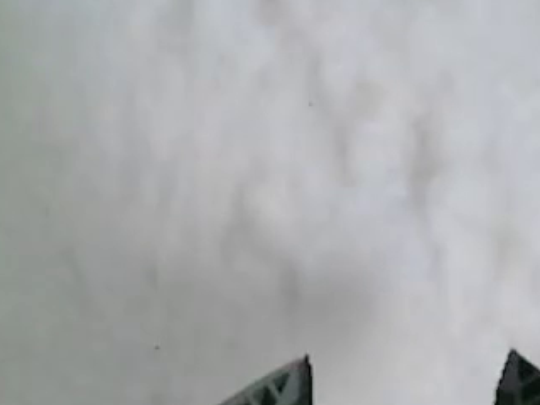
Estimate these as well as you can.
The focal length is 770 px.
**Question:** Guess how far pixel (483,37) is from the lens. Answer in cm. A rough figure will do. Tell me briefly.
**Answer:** I'd estimate 15 cm.

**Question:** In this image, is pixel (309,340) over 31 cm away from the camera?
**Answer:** no

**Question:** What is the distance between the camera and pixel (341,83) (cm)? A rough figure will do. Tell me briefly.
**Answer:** Estimated at 15 cm.

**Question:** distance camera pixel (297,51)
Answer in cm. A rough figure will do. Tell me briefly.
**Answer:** 16 cm or so.

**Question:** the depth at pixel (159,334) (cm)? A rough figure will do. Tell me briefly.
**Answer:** Somewhere near 16 cm.

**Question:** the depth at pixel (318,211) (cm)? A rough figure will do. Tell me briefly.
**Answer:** The camera is 15 cm from pixel (318,211).

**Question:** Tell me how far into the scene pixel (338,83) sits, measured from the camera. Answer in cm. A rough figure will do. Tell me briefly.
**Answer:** Roughly 15 cm from the viewpoint.

